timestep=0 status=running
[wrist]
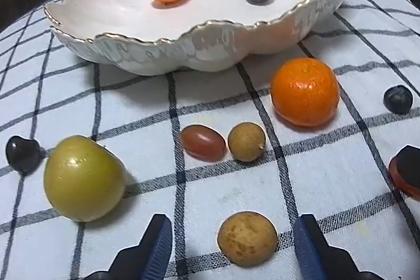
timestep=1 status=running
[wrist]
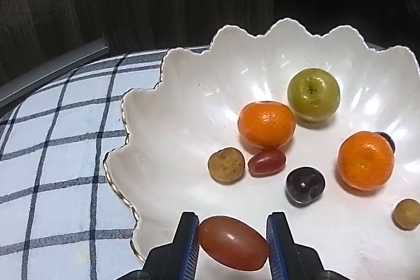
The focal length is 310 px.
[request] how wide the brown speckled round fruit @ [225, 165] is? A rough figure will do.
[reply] 3 centimeters
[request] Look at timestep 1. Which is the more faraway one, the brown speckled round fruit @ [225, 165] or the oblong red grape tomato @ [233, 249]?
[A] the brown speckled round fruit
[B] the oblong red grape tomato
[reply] A
